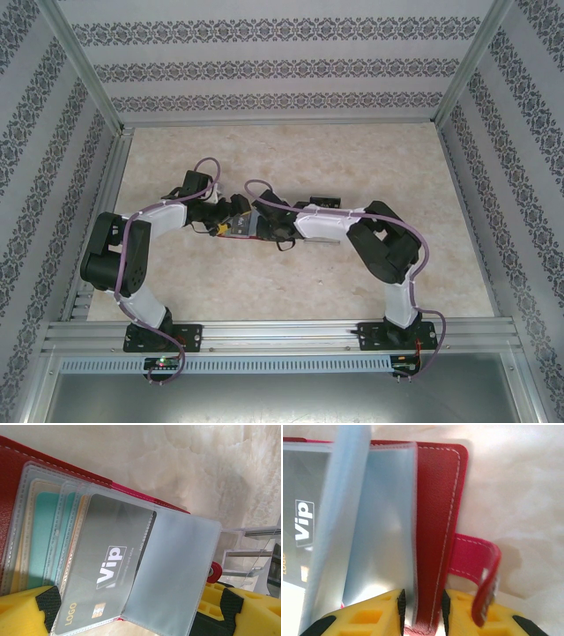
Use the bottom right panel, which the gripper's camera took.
How far ahead of your fingertips is the black card at (303, 512), counting only the way the gripper faces in m? Round it. ~0.03 meters
I need to line up with the black card at (303, 512). How far sideways in m? Round it. left 0.07 meters
Figure out if the end effector must move up or down in its own image frame to point at the black card at (303, 512). up
